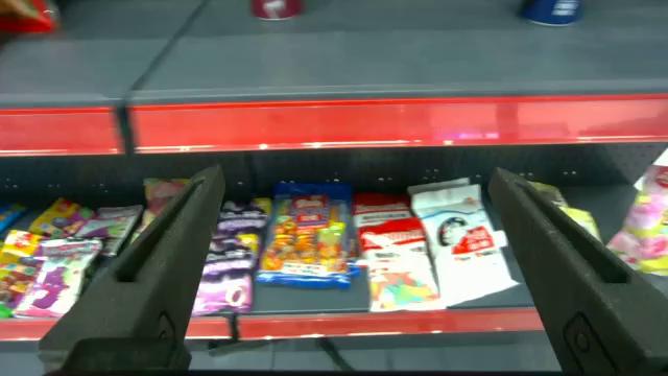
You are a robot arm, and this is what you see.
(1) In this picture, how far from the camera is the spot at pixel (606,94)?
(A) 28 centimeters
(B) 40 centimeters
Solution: (A)
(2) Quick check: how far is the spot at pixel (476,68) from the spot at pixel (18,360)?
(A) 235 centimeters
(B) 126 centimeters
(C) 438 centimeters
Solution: (B)
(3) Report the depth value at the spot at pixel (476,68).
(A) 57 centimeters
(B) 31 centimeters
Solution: (B)
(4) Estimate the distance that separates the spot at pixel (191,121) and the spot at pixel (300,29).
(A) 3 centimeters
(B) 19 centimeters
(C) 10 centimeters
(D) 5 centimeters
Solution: (B)
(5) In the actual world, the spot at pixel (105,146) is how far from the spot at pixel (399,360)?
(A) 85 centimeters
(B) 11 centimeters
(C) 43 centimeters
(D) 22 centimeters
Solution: (A)
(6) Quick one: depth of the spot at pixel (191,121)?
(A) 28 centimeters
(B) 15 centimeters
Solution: (A)
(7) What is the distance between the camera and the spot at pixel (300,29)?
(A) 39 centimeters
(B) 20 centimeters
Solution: (A)
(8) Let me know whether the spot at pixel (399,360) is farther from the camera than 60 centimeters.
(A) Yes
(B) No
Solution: (A)
